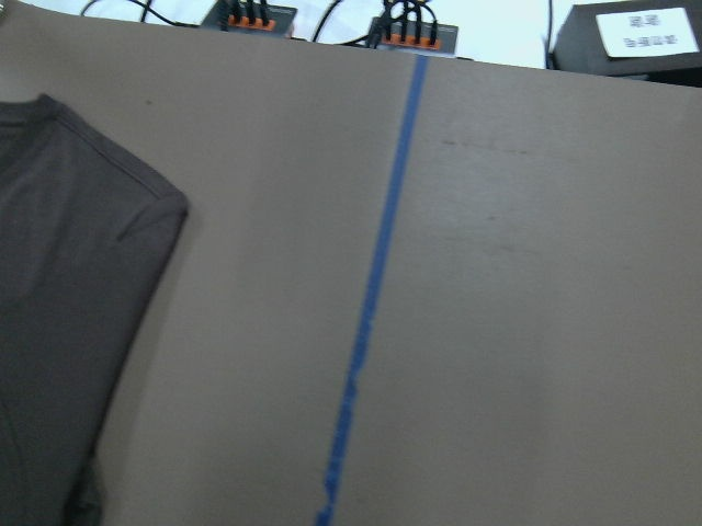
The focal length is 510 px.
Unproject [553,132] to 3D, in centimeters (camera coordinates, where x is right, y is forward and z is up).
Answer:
(15.7, 39.7, 10.1)

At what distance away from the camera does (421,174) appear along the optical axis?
39.2 cm

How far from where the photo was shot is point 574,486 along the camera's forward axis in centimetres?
32.3

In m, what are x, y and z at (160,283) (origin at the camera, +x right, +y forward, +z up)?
(-0.142, 0.377, -0.016)

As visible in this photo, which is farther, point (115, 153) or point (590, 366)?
point (115, 153)

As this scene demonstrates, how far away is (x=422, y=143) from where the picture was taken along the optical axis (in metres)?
0.399

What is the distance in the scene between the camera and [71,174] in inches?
16.02

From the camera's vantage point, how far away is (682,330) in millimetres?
348

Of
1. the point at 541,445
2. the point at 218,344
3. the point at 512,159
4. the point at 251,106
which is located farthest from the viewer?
the point at 251,106

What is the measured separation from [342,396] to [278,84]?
25.7 centimetres

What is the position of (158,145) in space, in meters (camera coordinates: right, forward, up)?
(-0.157, 0.411, 0.094)

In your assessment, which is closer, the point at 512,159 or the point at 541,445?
the point at 541,445

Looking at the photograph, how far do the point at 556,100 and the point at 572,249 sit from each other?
0.125 meters

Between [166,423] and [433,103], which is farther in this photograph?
[433,103]

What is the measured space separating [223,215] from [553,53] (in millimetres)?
376

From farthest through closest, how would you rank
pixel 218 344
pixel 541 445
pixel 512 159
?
pixel 512 159 > pixel 218 344 > pixel 541 445

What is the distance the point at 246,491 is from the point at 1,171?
0.321 meters

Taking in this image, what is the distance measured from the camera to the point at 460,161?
39.3 cm

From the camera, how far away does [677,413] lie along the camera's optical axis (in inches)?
13.11

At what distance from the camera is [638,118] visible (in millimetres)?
396

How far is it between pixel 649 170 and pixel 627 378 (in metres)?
0.159

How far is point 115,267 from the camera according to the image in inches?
15.02

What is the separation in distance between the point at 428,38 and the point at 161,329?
0.374 m
